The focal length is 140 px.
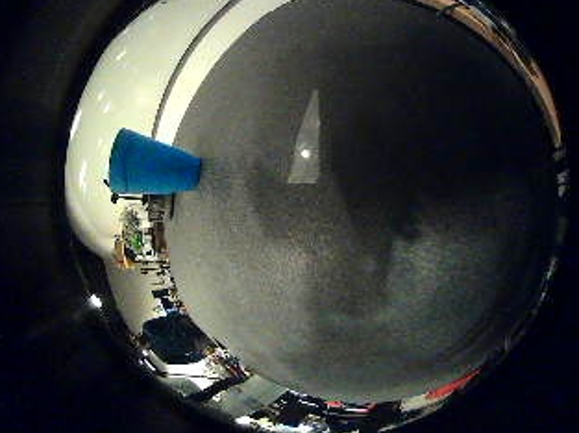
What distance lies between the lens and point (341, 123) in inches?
2.56

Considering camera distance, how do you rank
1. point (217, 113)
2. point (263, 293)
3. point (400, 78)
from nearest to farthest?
1. point (400, 78)
2. point (263, 293)
3. point (217, 113)

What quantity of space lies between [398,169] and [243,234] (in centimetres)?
11.9

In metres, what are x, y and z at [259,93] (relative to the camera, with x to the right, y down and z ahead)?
(-0.037, -0.122, 0.107)

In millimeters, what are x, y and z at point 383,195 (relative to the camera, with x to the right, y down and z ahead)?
(44, -8, 56)

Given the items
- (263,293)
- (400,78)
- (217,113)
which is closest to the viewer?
(400,78)

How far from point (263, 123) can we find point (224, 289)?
7.12 inches

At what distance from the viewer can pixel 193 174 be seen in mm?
173

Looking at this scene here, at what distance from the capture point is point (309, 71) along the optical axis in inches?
2.85

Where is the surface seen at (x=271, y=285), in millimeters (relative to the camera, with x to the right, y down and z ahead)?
(-15, 52, 104)

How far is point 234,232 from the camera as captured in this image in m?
0.129

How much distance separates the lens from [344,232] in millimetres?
69

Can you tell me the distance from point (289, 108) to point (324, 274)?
0.383 ft

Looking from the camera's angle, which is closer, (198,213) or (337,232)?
(337,232)

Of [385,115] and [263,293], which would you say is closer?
[385,115]

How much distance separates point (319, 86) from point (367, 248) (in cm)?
11.1

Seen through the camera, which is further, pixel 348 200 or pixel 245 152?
pixel 245 152

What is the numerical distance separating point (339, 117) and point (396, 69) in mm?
54

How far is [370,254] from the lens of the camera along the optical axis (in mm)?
62

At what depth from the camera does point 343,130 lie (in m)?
0.065

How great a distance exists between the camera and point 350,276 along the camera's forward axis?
68 millimetres

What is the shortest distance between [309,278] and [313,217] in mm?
37

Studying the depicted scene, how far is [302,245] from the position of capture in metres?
0.085
